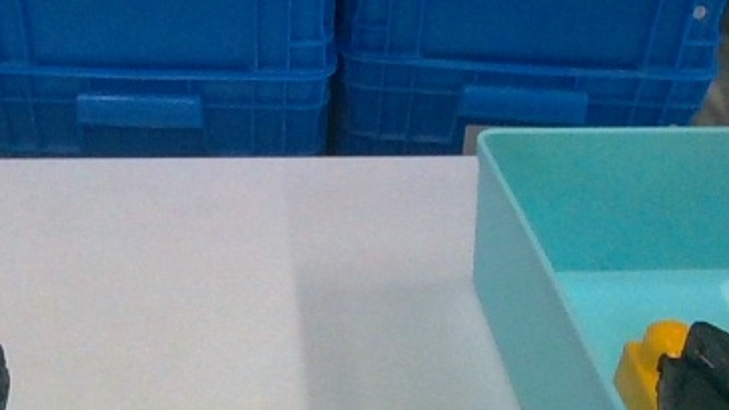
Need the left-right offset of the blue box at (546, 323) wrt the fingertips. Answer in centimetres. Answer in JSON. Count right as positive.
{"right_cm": 11.1}
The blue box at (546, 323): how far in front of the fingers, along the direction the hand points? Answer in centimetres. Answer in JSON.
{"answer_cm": 19.4}
